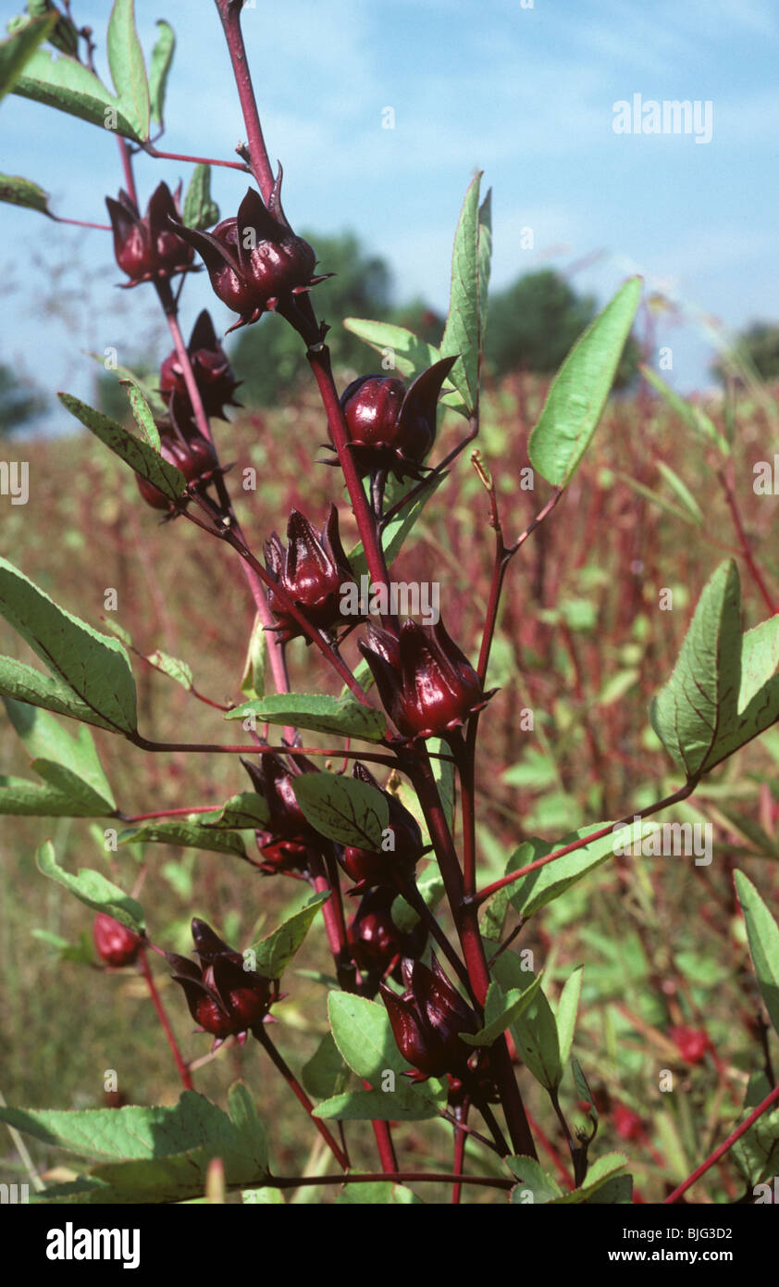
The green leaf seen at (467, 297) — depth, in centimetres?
I'd estimate 36.7 cm.
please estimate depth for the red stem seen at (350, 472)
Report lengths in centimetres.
Depth: 35.0 cm.
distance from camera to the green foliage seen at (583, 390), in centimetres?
Somewhere near 35.6 cm.
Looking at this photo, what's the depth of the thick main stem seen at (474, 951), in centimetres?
34.9 cm from the camera.
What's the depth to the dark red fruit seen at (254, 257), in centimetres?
33.4 cm or so.
